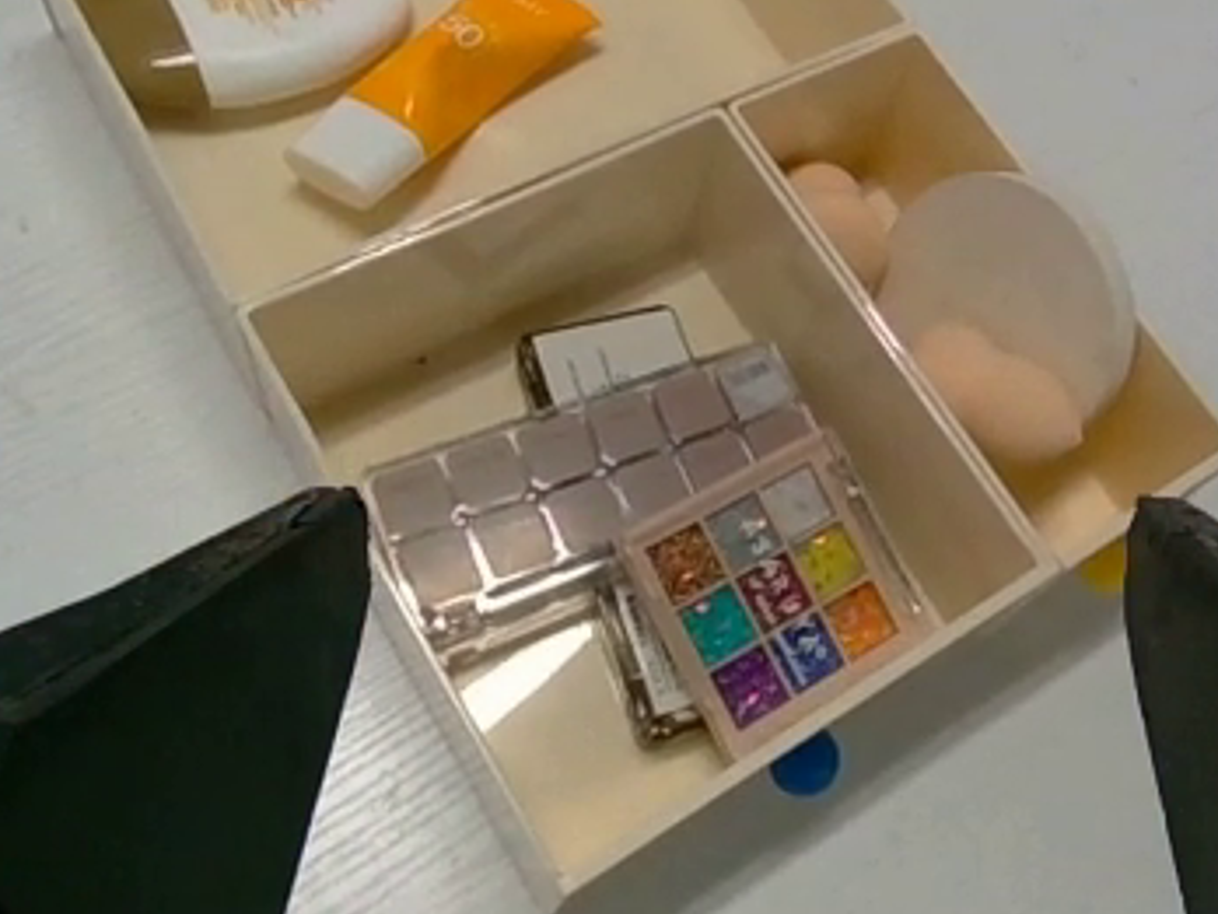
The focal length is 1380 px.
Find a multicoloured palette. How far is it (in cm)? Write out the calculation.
Location: (771, 590)
Endpoints: (669, 651), (881, 536)
Span in the image = sqrt((881 - 669)**2 + (651 - 536)**2) = 241 px
Physical span ~ 7.1 cm
Depth = focal length * physical span / span in the image = 1380 * 7.1 / 241 = 40.7 cm
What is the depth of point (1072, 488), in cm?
44.4
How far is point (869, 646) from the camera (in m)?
0.393
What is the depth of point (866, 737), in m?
0.402
